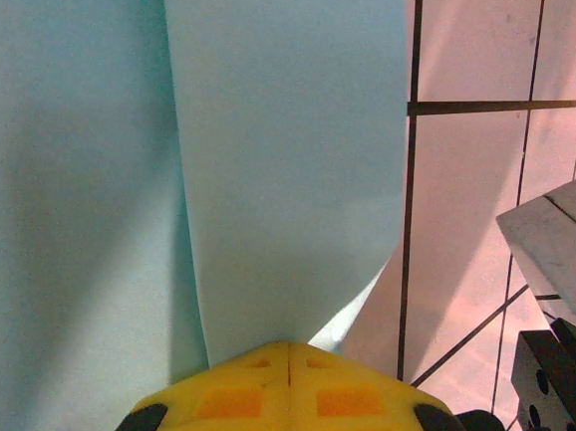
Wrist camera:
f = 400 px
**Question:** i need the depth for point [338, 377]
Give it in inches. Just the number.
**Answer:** 2.9

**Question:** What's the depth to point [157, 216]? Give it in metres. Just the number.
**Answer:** 0.068

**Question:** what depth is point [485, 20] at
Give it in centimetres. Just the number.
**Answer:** 13.8

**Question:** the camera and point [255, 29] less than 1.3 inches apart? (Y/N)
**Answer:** N.

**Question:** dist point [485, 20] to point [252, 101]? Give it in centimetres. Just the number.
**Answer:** 10.7

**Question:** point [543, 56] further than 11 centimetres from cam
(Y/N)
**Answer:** Y.

